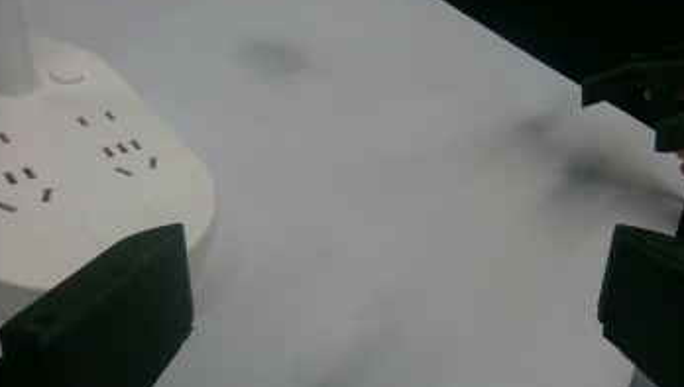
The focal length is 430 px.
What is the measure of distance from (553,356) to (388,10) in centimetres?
44.4

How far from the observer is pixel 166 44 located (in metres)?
0.334

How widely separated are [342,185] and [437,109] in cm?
16.1

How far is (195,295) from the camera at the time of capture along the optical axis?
19.6cm

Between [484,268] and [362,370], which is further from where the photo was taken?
[484,268]

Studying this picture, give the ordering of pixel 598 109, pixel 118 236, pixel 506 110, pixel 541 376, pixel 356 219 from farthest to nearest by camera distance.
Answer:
pixel 598 109 > pixel 506 110 > pixel 356 219 > pixel 541 376 > pixel 118 236

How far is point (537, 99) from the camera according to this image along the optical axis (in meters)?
0.484

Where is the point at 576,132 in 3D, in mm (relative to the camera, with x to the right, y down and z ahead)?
(255, -66, 455)

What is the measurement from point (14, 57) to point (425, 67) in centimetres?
35.3

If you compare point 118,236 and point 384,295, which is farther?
point 384,295

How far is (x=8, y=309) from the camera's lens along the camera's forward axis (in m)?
0.153

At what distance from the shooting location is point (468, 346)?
220 mm

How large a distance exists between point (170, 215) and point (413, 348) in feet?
0.431

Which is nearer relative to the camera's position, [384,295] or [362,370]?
[362,370]

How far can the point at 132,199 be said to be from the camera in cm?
18.3

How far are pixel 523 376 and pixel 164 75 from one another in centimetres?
29.6

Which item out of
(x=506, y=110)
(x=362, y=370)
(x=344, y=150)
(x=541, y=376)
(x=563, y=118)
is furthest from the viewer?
(x=563, y=118)

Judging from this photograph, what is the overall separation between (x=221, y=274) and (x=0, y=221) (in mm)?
87

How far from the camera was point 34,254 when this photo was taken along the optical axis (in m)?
0.154

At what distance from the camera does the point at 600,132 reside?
47.5 centimetres

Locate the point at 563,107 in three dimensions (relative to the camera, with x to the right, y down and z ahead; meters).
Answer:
(0.259, -0.101, 0.493)

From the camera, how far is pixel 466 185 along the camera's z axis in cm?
32.3

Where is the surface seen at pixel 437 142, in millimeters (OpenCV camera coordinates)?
(79, -42, 354)
